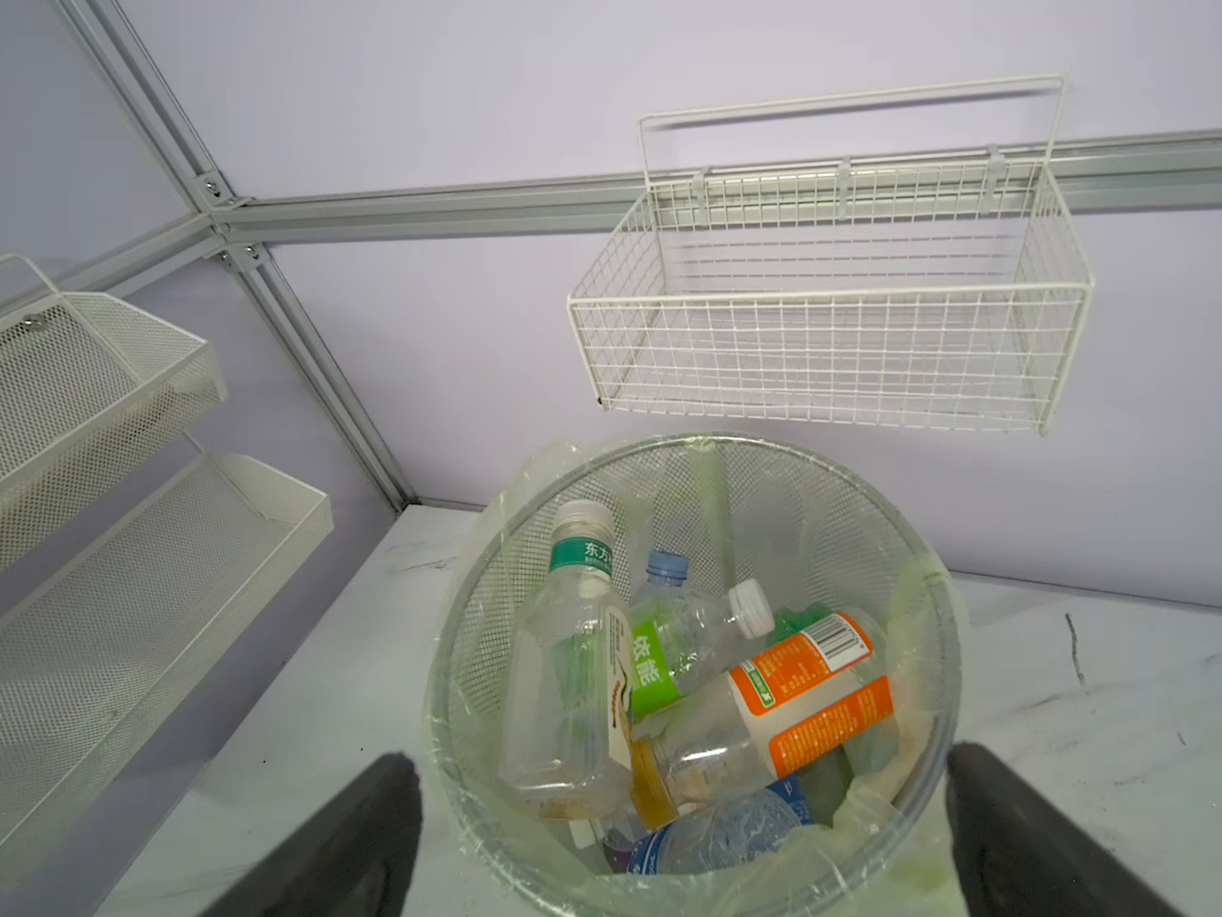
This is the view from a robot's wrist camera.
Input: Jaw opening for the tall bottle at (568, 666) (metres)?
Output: roughly 0.064 metres
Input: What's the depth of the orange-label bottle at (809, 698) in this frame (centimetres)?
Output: The depth is 29.3 centimetres.
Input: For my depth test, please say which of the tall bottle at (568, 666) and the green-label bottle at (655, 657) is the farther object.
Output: The green-label bottle is the farther one.
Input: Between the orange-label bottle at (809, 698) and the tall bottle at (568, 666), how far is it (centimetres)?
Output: Approximately 12.8 centimetres.
